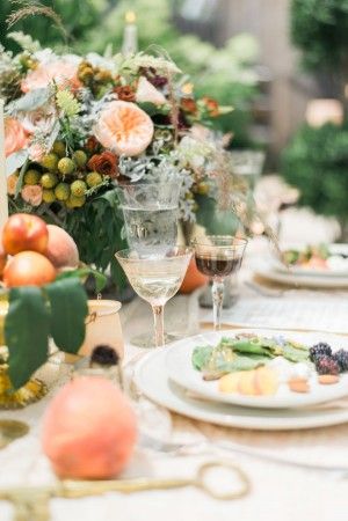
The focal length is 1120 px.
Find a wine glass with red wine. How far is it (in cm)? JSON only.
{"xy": [218, 264], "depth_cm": 138.7}
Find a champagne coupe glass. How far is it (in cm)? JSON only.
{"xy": [156, 279], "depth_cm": 130.3}
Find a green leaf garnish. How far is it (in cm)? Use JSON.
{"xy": [26, 334], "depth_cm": 105.3}
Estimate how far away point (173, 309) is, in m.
1.60
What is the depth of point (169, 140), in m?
1.59
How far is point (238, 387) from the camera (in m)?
1.13
